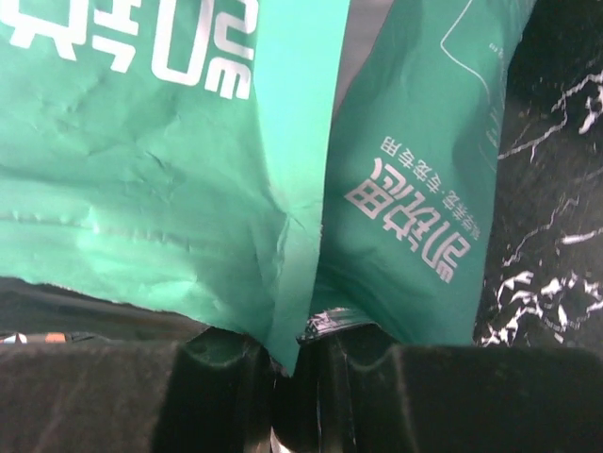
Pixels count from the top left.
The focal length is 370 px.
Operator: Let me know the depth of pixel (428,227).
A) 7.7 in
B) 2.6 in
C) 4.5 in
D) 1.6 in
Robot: C)
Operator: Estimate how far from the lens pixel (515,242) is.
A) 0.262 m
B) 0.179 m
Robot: A)
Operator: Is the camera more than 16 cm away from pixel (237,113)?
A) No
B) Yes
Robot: A)
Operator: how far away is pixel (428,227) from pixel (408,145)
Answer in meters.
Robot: 0.027 m
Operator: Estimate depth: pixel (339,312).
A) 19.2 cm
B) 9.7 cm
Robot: B)
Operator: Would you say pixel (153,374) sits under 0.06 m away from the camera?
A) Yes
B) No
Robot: A)
